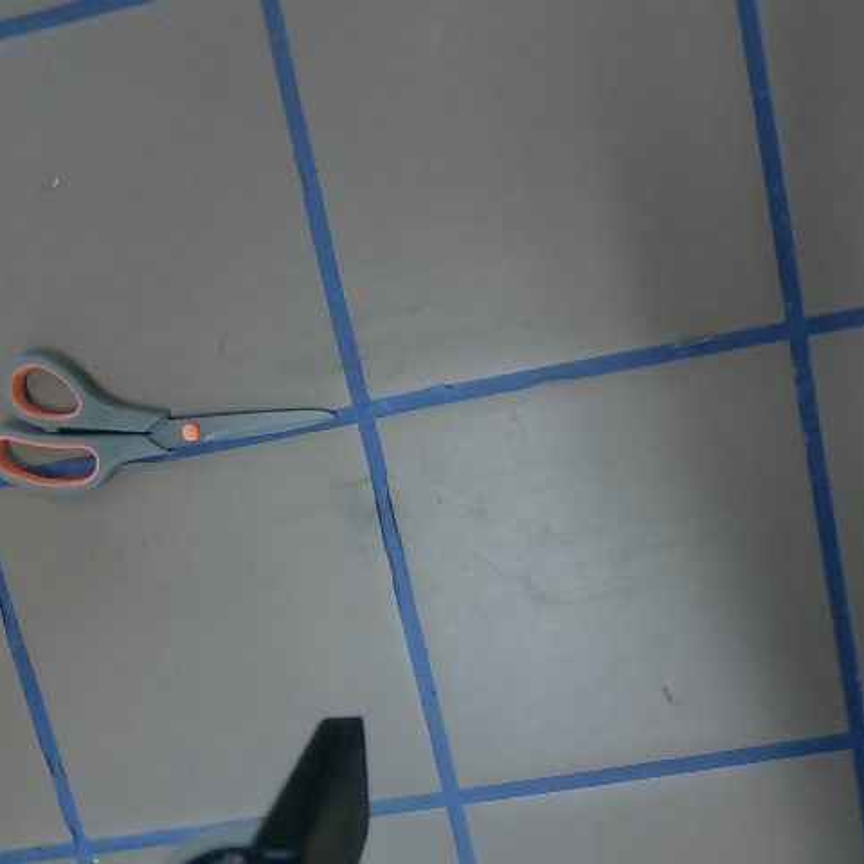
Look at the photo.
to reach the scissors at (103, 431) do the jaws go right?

no

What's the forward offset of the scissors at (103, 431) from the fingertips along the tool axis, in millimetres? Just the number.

321

